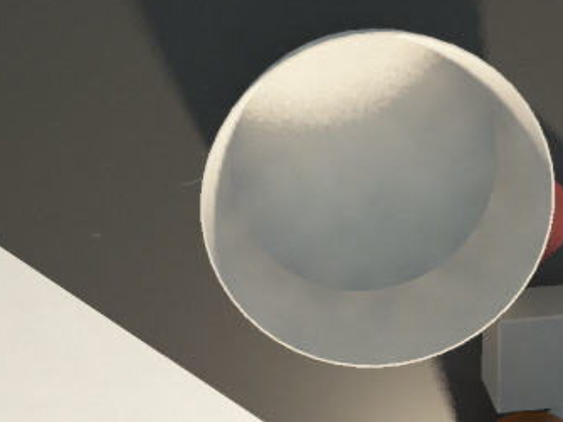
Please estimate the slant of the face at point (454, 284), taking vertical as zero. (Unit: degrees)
5

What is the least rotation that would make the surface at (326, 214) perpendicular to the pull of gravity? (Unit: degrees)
0

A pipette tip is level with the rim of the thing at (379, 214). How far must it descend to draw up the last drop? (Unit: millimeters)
76

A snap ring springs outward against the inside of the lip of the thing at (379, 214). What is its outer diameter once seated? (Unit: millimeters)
169

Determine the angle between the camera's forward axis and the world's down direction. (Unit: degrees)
20

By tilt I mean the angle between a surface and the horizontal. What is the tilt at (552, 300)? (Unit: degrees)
90

